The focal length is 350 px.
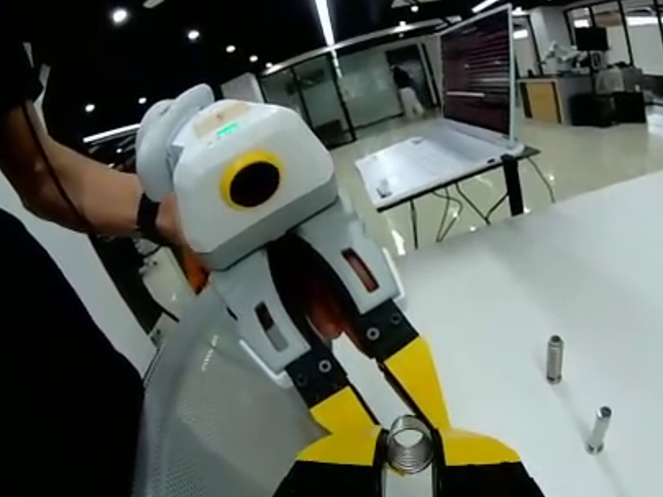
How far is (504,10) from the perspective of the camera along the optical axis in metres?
0.396

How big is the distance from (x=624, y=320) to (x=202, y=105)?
444 millimetres

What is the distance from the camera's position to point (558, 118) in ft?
12.662

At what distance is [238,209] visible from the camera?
14.3 centimetres

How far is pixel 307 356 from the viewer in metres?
0.145

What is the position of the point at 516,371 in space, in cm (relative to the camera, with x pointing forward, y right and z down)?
(30.7, 18.8, 12.8)

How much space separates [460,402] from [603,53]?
18.724 feet

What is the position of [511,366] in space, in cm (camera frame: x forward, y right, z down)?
(31.6, 18.7, 12.5)

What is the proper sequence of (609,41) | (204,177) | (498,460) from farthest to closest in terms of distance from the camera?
(609,41)
(204,177)
(498,460)

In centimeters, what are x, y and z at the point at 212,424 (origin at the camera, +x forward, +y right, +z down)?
(28.5, -12.0, 15.9)

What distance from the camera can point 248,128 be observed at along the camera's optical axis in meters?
0.128

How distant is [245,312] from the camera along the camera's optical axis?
16.1 centimetres

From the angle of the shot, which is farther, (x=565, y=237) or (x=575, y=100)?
(x=575, y=100)

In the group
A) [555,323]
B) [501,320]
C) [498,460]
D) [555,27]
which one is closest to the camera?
[498,460]

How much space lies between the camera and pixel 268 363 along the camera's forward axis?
0.485ft

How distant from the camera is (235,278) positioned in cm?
16.9

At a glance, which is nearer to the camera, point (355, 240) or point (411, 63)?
point (355, 240)

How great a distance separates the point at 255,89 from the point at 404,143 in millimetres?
5372

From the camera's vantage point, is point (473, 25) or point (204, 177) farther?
point (473, 25)

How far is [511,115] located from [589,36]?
16.251 feet

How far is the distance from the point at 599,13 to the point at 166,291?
692.2 centimetres

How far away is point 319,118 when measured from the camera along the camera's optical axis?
19.253 feet

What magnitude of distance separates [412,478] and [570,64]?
556.5 cm
